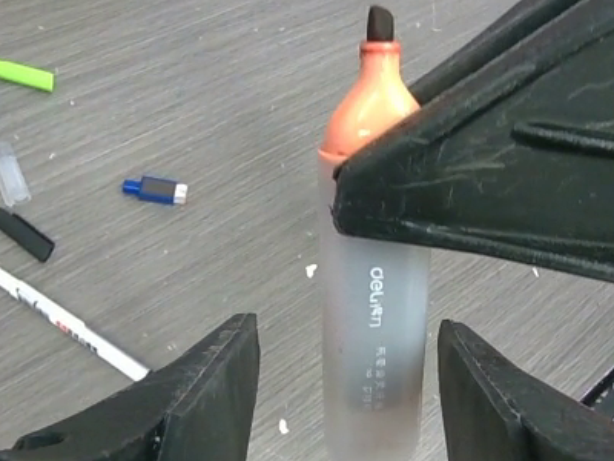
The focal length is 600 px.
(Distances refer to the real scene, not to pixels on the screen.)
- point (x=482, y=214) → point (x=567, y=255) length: 1.8 centimeters
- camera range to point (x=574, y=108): 10.3 centimeters
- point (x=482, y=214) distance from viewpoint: 11.0 centimeters
